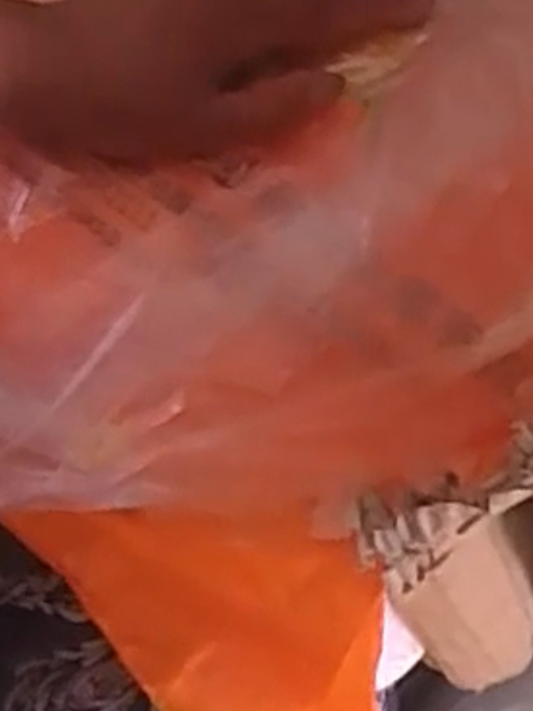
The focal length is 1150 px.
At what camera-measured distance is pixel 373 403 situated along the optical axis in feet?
1.282

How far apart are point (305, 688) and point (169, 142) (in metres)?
0.197

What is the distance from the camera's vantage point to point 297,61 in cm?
41.5

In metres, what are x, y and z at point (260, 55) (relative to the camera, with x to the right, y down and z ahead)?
(-0.002, -0.108, 0.411)

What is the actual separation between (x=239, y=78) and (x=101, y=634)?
0.207m

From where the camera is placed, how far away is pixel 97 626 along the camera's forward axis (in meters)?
0.426

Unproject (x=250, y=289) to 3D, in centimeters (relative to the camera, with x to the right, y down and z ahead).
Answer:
(-0.5, -2.4, 40.9)

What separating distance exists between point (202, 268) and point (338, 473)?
0.088m

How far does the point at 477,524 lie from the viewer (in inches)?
11.60

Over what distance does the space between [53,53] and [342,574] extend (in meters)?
0.207

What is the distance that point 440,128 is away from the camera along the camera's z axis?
1.338 feet

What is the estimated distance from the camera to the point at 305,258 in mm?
408

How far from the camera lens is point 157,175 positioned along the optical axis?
42.8cm

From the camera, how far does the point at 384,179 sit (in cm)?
40.9

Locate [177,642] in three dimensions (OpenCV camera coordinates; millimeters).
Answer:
(-30, 100, 413)

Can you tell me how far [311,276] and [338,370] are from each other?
3.6 centimetres

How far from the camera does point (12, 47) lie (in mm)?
406

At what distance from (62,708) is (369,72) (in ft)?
0.832
